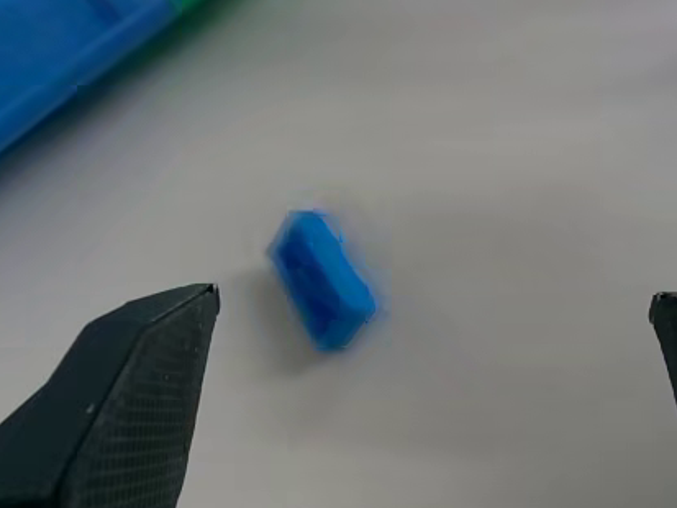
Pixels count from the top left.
Q: At what distance from the camera does point <310, 385> appear? Answer in metres.
A: Point <310, 385> is at a depth of 0.143 meters.
Q: Give the depth of the block relative to the camera. Answer in metres.
A: The camera is separated from the block by 0.152 meters.
